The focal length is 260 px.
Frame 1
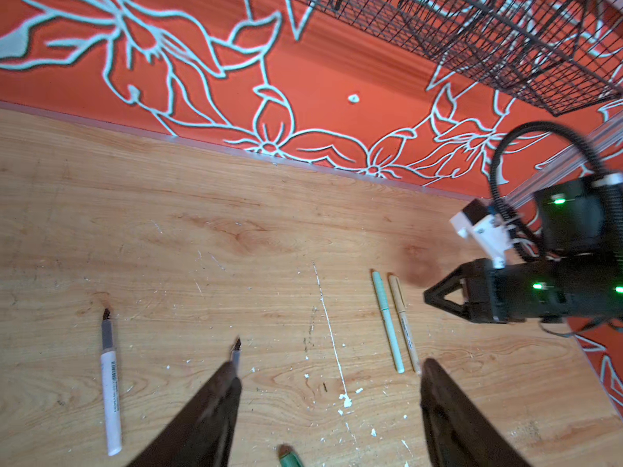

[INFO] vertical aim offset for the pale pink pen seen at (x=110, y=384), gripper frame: 14.6 centimetres down
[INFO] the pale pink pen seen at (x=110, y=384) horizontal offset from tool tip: 19.9 centimetres left
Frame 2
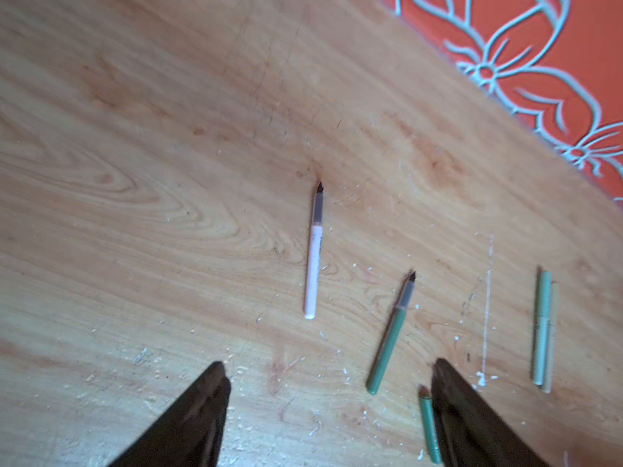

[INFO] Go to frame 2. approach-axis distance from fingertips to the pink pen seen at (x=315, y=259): 14.6 centimetres
